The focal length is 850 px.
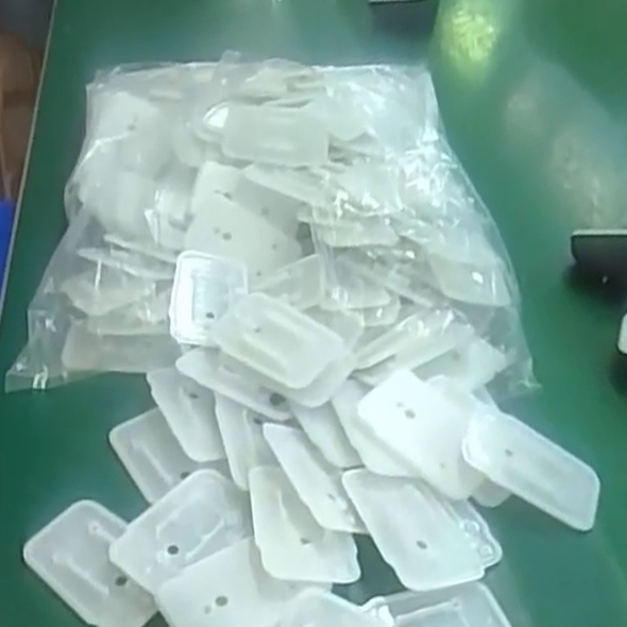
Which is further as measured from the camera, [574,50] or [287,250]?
[574,50]

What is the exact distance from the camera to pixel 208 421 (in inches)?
16.88

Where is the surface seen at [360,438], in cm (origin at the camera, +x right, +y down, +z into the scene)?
(2.2, 6.0, 41.4)

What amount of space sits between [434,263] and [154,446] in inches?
7.08

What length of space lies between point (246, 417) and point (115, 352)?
0.087 meters

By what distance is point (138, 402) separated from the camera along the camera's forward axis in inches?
17.31

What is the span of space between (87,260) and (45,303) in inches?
1.98

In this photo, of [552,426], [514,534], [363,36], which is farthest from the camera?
[363,36]

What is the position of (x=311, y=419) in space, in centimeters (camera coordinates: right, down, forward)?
(-0.1, 5.3, 42.8)

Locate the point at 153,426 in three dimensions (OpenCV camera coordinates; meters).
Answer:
(-0.082, 0.058, 0.430)

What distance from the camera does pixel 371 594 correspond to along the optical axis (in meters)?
0.363

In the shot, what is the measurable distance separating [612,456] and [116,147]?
1.117 ft

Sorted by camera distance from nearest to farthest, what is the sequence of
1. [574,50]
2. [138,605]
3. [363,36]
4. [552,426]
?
[138,605] < [552,426] < [363,36] < [574,50]

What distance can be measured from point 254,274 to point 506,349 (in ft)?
0.493

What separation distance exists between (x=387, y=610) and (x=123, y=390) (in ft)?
0.581

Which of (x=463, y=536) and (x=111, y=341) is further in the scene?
(x=111, y=341)

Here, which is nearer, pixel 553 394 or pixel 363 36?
pixel 553 394

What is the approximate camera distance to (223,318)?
1.538 ft

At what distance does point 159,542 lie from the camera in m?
0.376

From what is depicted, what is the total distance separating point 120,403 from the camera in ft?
1.444

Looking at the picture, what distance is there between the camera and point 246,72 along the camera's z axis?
537 mm

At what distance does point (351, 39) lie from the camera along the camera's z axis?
88.9cm

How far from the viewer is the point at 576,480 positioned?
417 mm
